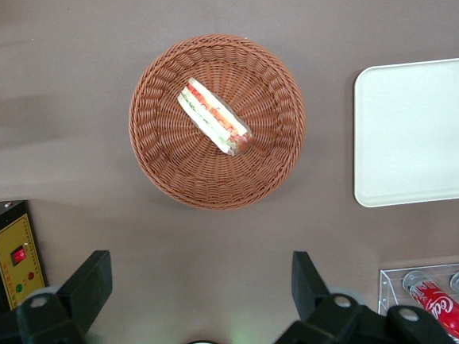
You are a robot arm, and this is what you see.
- quick q: the basket at pixel x=156, y=165 or the sandwich, which is smaller in real life?
- The sandwich.
- The basket at pixel x=156, y=165 doesn't move. Which way, right or left, does the black control box at pixel x=9, y=256 need to travel in the image to reach it?
- Right.
- To bring the sandwich to the black control box at pixel x=9, y=256, is the motion to the right or to the left in the image?
- Left.
- Which direction on screen, down or up, brings the black control box at pixel x=9, y=256 to the sandwich?
- Up.
- Express, in the camera's frame, the shift needed to bring the tray at pixel x=416, y=129 to the location of the sandwich at pixel x=214, y=115: left/right, up/down, forward/back.
- Left: 14.7 inches; up: 0.4 inches; back: 4.1 inches.
- On the screen, to get to the black control box at pixel x=9, y=256, which vertical direction does the basket at pixel x=156, y=165 need to take?
- Down.
